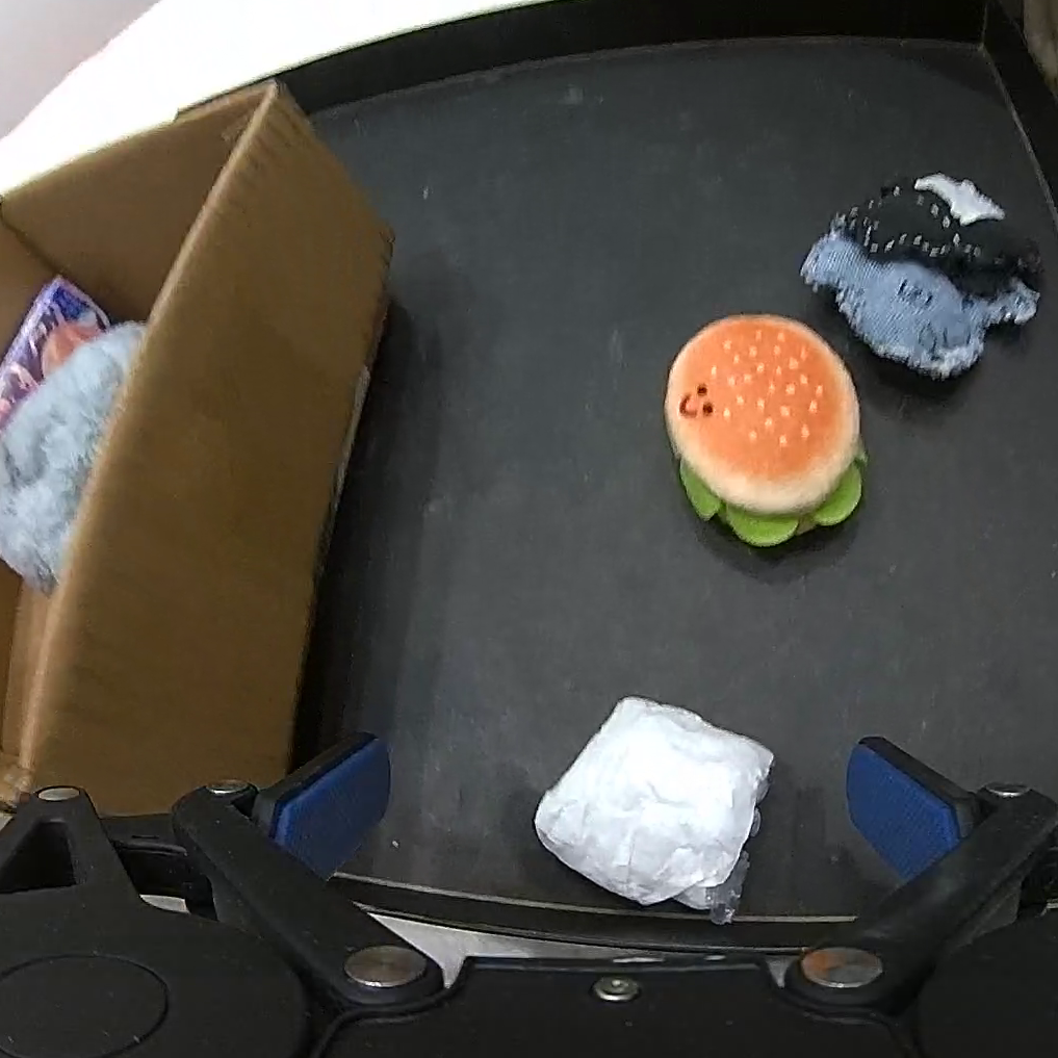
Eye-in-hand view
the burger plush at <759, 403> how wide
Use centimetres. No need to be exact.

My estimate is 5 centimetres.

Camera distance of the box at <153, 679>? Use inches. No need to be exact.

It's roughly 6 inches from the lens.

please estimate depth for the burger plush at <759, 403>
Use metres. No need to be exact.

Roughly 0.18 metres from the viewpoint.

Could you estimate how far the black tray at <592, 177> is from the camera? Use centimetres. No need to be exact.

27 centimetres or so.

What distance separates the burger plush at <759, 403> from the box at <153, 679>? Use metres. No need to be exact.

approx 0.15 metres

